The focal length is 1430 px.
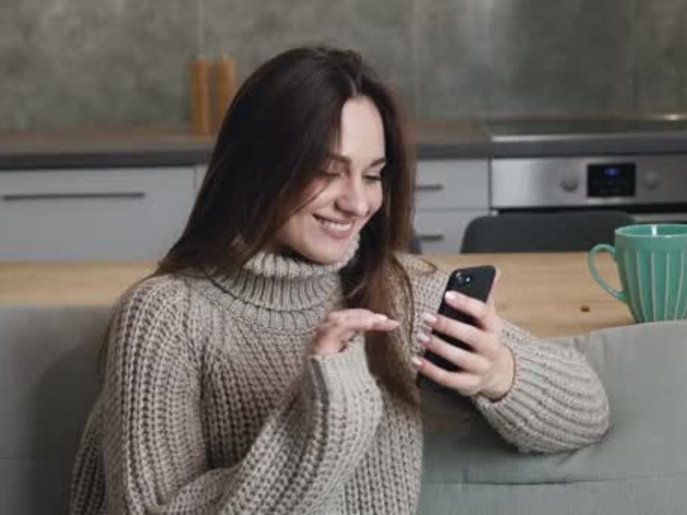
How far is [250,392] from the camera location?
1.59 m

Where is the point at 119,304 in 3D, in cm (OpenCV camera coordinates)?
(-25, 5, 157)

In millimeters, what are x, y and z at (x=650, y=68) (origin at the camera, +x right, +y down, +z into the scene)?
(947, -584, 4456)

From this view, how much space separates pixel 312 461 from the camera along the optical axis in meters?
1.41

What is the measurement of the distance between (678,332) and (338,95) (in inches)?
23.1

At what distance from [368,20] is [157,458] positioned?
309cm

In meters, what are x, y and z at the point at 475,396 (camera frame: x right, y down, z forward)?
(0.15, 0.16, 1.63)

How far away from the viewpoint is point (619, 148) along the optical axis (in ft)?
12.6

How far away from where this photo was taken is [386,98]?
1.63m

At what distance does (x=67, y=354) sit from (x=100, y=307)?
80 mm

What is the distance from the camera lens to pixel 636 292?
6.78 ft

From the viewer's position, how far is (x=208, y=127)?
4228 millimetres

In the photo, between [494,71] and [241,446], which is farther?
[494,71]

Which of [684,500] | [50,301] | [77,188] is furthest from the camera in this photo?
[77,188]

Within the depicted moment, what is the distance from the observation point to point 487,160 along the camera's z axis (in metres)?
3.85

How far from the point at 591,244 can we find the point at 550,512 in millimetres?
1285

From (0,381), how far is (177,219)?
2054mm

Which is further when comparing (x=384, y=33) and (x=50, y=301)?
(x=384, y=33)

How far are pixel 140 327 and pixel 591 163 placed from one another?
252 centimetres

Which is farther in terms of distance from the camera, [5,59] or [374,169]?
[5,59]

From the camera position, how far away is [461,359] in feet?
5.02

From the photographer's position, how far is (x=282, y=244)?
1.63m

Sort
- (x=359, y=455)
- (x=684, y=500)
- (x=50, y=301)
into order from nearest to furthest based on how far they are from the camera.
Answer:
(x=359, y=455)
(x=684, y=500)
(x=50, y=301)
